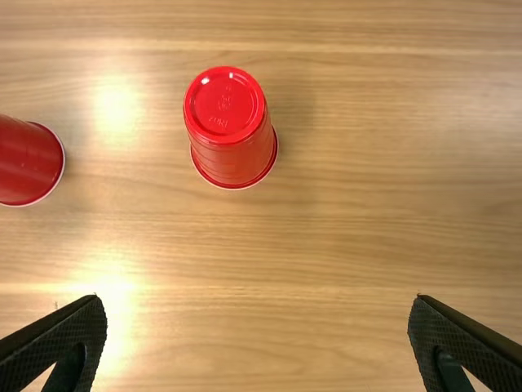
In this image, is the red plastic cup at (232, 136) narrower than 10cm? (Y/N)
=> Y.
